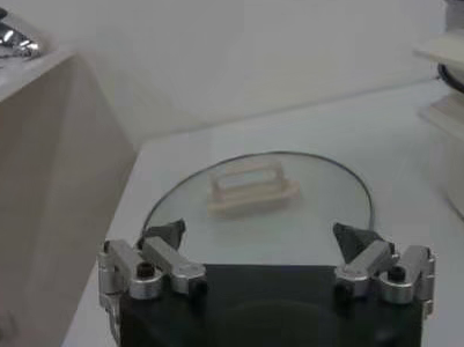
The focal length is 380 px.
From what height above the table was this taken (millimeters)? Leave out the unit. 296
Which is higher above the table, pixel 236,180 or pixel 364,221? pixel 236,180
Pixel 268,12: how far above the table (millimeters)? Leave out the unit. 183
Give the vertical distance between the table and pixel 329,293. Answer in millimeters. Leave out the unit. 193
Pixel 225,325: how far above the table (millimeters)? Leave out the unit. 205
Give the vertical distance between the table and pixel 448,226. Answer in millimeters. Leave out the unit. 0
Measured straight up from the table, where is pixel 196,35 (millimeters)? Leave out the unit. 170
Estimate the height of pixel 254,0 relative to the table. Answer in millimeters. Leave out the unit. 207
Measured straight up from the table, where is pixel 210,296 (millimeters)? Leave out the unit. 201
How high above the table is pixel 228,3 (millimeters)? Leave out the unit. 211
